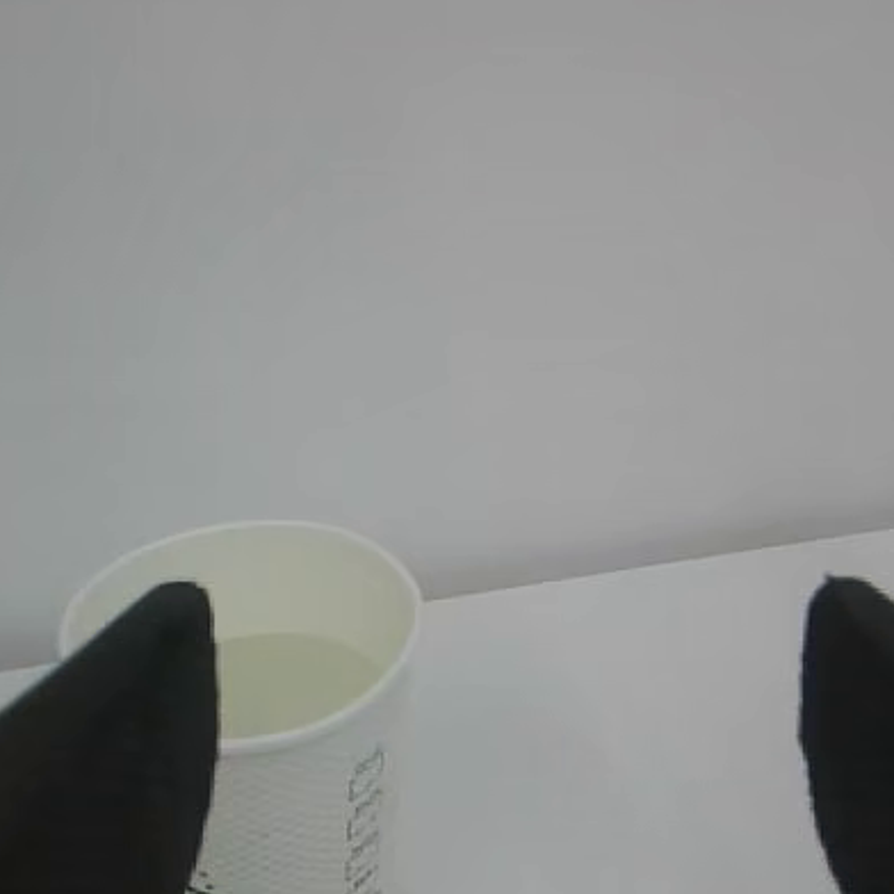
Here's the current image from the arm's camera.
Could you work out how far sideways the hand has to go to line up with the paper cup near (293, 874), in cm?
4.7 centimetres left.
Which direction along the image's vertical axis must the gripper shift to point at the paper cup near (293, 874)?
Down.
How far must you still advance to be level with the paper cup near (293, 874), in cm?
9.6 centimetres.
